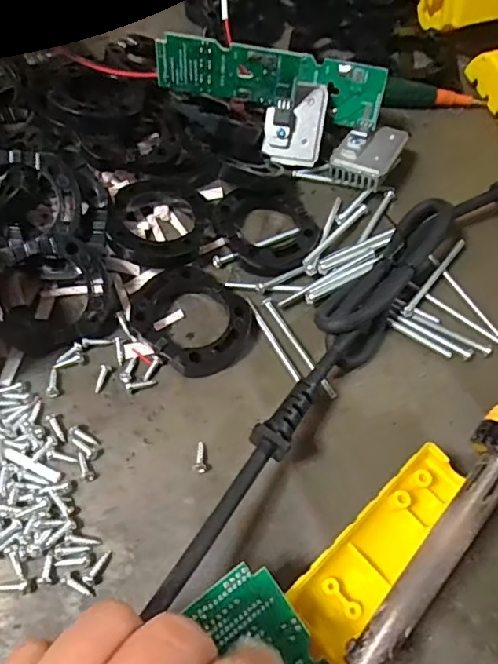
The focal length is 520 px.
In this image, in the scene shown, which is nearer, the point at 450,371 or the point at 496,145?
the point at 450,371

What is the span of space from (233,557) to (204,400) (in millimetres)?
71

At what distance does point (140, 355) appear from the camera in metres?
0.257

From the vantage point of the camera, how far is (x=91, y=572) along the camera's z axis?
21.0 centimetres

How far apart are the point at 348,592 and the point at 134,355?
0.463 feet

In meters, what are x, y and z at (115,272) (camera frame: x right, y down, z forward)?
(-0.070, -0.031, 0.277)

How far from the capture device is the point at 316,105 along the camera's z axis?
0.302 meters

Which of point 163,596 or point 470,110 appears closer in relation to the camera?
point 163,596

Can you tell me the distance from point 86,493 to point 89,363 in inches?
2.44

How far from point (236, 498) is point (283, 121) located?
211mm

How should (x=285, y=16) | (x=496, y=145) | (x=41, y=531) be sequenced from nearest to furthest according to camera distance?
(x=41, y=531) → (x=496, y=145) → (x=285, y=16)

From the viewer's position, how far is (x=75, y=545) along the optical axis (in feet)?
0.707

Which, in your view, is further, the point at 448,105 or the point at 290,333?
the point at 448,105

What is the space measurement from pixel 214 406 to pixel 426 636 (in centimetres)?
12.9

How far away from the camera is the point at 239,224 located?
0.990 feet

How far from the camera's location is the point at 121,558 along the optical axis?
0.709ft

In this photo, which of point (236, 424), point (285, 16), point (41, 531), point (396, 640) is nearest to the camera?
point (396, 640)

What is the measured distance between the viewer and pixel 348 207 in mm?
309

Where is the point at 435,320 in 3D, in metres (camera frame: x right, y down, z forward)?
(0.098, -0.006, 0.275)

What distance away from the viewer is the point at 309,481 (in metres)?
0.234

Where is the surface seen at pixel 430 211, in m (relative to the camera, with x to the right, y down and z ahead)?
(0.096, -0.064, 0.279)

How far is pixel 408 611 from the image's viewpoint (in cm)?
17.2

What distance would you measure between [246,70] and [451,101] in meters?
0.152
